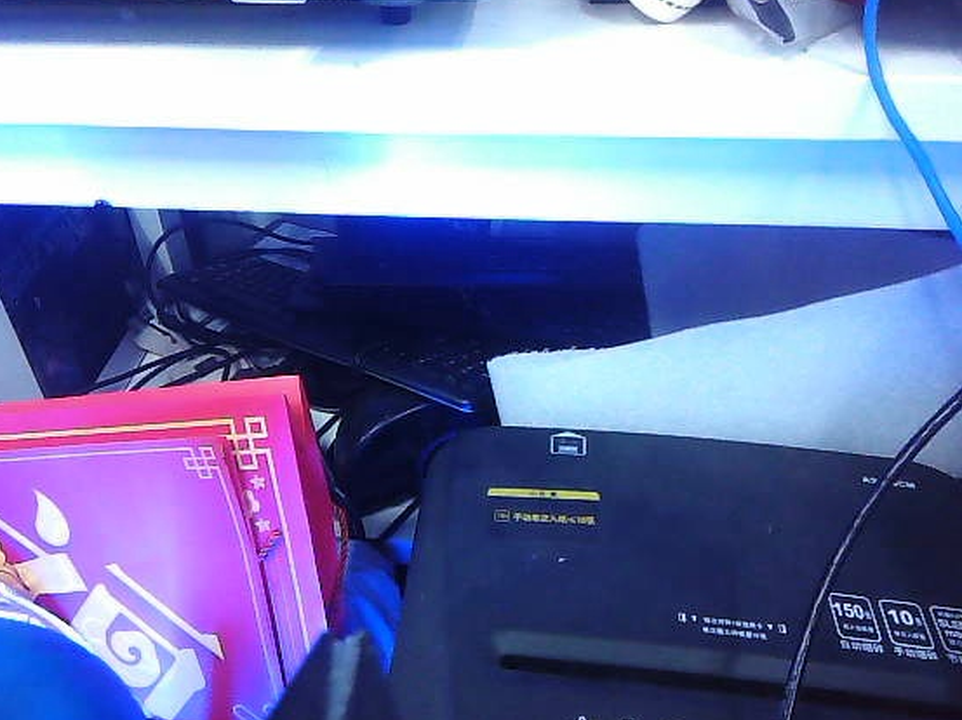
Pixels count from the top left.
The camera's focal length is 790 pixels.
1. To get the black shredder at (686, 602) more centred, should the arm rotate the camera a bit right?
yes
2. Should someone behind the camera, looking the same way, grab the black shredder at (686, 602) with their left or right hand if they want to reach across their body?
left
